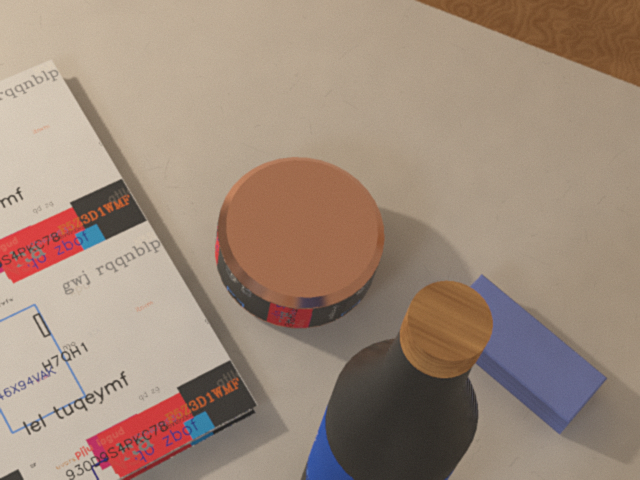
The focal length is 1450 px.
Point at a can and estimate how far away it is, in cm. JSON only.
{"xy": [298, 242], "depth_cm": 72.5}
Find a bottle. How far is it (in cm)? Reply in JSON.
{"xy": [407, 395], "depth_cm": 53.2}
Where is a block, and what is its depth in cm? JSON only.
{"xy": [534, 361], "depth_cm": 72.9}
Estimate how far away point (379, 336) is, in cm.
74.6
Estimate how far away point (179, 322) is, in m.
0.724
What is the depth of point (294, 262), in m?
0.720
